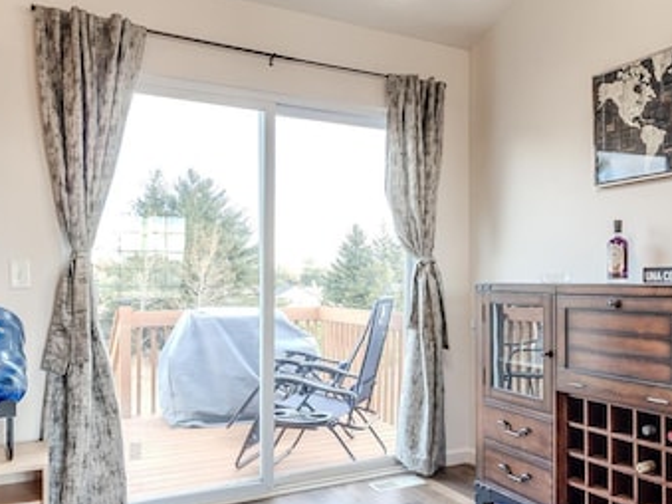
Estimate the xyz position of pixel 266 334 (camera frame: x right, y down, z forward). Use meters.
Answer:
(-0.36, 0.45, 3.54)

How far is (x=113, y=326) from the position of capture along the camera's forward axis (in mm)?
3297

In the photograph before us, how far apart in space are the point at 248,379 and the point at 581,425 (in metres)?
1.79

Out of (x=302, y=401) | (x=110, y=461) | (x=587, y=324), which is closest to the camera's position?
(x=587, y=324)

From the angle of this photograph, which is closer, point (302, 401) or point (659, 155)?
point (659, 155)

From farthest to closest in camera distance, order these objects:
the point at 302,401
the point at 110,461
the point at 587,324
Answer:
the point at 302,401 > the point at 110,461 > the point at 587,324

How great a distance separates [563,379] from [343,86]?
208 cm

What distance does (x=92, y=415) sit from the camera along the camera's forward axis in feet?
9.95

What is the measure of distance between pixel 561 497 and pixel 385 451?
1461 millimetres

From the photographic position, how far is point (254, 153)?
3598 mm

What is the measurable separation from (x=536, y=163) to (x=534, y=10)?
838 mm

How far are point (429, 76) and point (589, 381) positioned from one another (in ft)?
7.39

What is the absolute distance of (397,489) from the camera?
3.51m

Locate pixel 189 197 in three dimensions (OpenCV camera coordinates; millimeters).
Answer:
(-730, -271, 3455)

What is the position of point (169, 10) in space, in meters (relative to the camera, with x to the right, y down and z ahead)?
(-0.79, -1.17, 3.37)

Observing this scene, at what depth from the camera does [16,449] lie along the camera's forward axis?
282 centimetres

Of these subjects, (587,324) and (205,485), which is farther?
(205,485)

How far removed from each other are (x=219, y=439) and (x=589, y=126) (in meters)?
2.54

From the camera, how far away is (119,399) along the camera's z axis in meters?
3.31

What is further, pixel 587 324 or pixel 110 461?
pixel 110 461

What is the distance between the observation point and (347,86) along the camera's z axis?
12.4ft

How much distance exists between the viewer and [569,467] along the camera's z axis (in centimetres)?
263

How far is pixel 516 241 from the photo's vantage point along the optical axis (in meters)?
3.67
